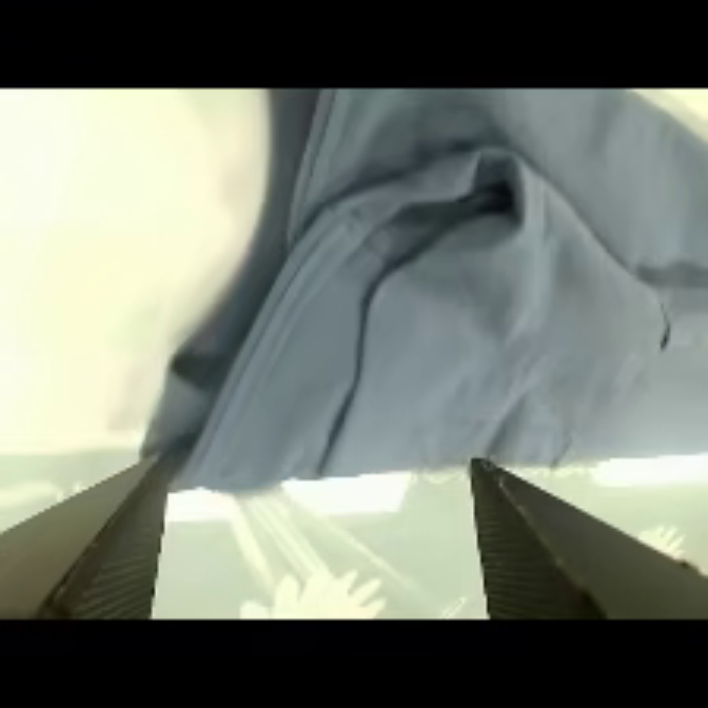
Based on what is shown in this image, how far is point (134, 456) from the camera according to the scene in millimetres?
280

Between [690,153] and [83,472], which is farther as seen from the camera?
[690,153]

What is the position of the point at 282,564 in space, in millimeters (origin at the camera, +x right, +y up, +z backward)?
(-22, -94, -359)

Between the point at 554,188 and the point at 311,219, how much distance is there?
12.4 cm

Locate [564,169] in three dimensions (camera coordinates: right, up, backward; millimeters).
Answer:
(103, 87, -333)

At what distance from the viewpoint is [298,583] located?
0.371 metres

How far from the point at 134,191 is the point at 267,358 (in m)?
0.088

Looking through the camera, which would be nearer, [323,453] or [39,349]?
[39,349]

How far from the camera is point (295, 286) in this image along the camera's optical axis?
0.287 meters

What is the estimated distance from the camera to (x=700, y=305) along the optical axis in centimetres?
44.7

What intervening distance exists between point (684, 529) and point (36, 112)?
1.808 ft

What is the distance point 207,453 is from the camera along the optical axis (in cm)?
30.1

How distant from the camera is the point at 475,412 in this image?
38.4 centimetres

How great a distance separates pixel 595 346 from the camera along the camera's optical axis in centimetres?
41.1

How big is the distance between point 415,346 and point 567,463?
170 mm

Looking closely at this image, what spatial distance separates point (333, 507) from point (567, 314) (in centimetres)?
15.3

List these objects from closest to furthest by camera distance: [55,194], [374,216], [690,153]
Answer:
[55,194] < [374,216] < [690,153]

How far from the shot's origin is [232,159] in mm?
246

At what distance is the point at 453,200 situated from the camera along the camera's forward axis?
30.6 cm

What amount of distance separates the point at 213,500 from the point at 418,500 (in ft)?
0.398

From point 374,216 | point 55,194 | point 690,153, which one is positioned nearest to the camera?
point 55,194

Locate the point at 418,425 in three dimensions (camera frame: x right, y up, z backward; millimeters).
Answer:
(43, -28, -365)
